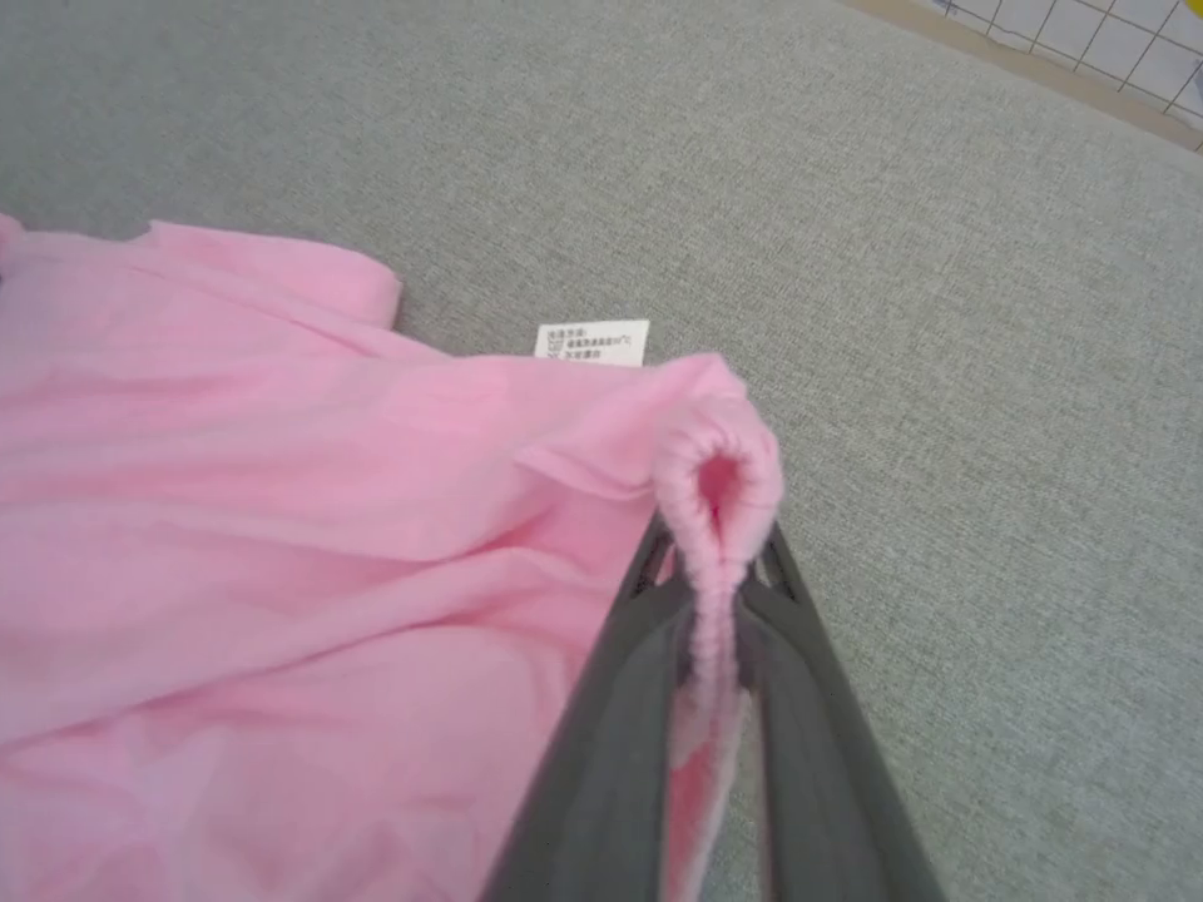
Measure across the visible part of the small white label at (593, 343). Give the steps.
Actual size ≈ 3.3 cm
Edge pixels: (535, 343), (645, 343)
Size in the image = 645 - 535 = 110 px
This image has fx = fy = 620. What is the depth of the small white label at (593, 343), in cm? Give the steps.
Depth = focal length · actual size / size in the image = 620 · 3.3 / 110 = 18.6 cm
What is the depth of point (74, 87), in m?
0.221
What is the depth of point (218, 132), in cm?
21.5
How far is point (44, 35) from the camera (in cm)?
23.5
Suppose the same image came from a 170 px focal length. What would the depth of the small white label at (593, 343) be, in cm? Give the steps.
Depth = focal length · actual size / size in the image = 170 · 3.3 / 110 = 5.1 cm
